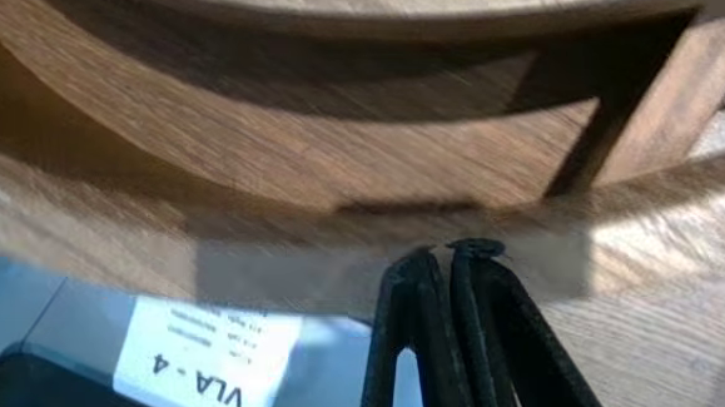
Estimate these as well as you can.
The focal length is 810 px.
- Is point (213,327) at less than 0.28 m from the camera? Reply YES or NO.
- NO
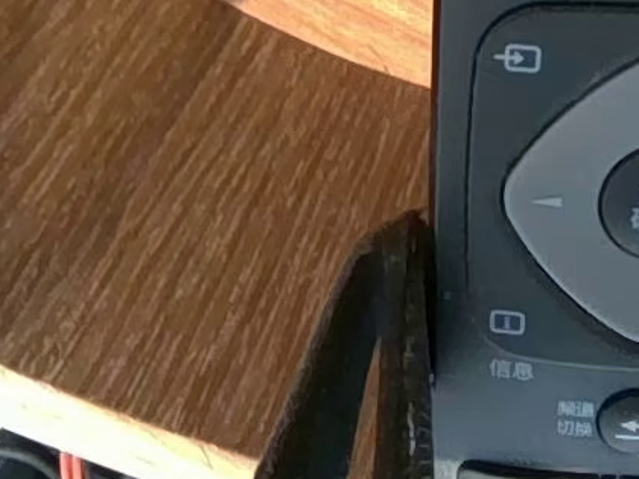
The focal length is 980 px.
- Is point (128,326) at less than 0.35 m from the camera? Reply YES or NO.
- YES
